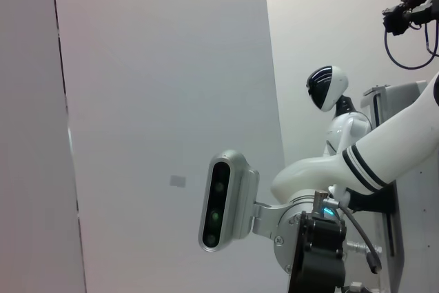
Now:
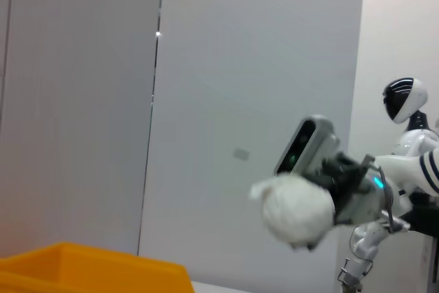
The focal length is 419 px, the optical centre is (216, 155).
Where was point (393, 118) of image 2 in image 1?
[320, 107]
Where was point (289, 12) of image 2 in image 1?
[194, 26]
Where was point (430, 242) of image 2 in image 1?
[380, 218]
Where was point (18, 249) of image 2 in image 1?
out of view
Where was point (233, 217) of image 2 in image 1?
[181, 249]
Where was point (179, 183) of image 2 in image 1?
[116, 226]
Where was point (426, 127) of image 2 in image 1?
[353, 109]
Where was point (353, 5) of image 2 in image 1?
[257, 9]
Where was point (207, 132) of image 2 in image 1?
[136, 165]
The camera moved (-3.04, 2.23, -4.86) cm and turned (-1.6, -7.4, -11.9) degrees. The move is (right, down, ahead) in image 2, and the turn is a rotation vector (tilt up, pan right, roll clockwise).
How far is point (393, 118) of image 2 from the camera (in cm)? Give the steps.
In image 1: (320, 107)
Lens distortion: small
Corrected for the turn = (320, 107) rotated by (1.6, 7.4, 11.9) degrees = (389, 122)
Disparity in x = 389 - 393 = -4 px, too small to triangulate
Depth: about 204.2 cm
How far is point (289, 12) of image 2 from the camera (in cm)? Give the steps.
In image 1: (194, 26)
Lens distortion: small
Corrected for the turn = (194, 26) rotated by (1.6, 7.4, 11.9) degrees = (277, 16)
Disparity in x = 277 - 289 = -12 px
Pixels from centre = 277 - 216 = 61 px
Depth = (focal length * move right - pixels from centre * move ahead) / disparity = (419 * (-3.04) - 61 * (-4.86)) / (-12) = (-1273.76 - (-296.46)) / (-12) = -977.3 / (-12) = 81.4 cm
